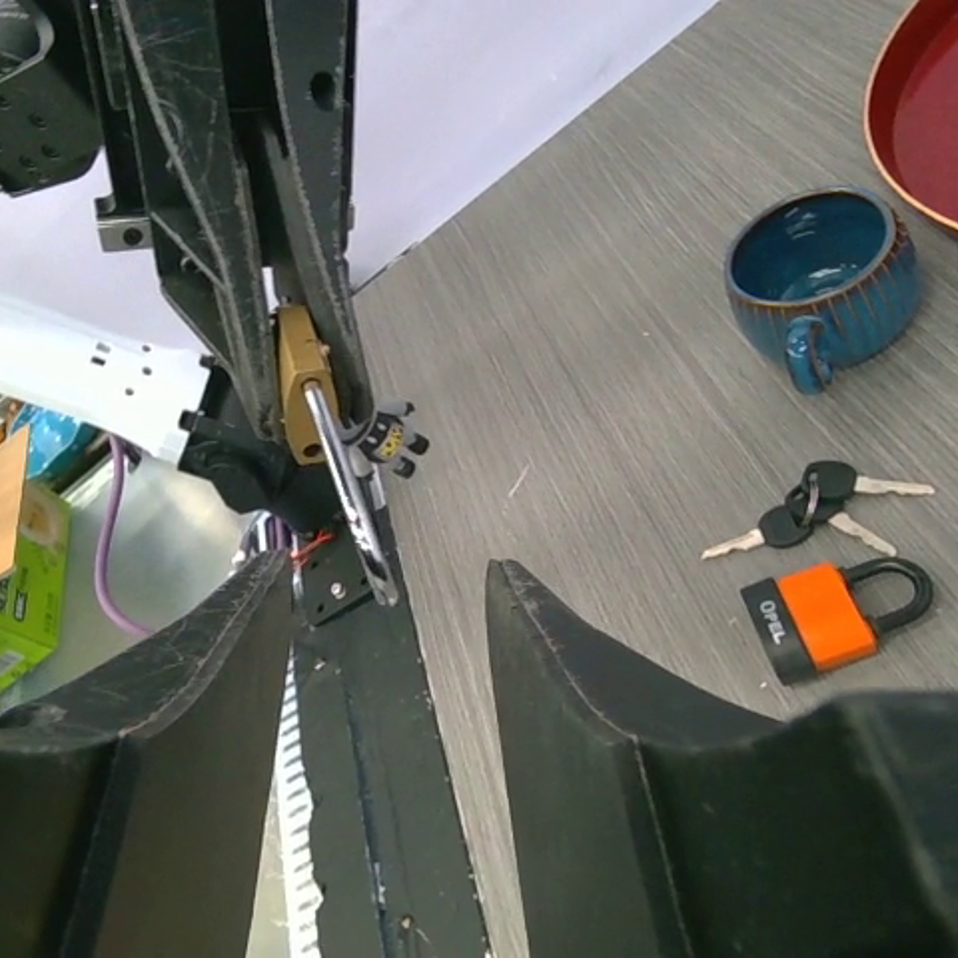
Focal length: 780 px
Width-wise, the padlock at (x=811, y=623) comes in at 4.3cm.
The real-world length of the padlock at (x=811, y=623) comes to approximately 7.3cm.
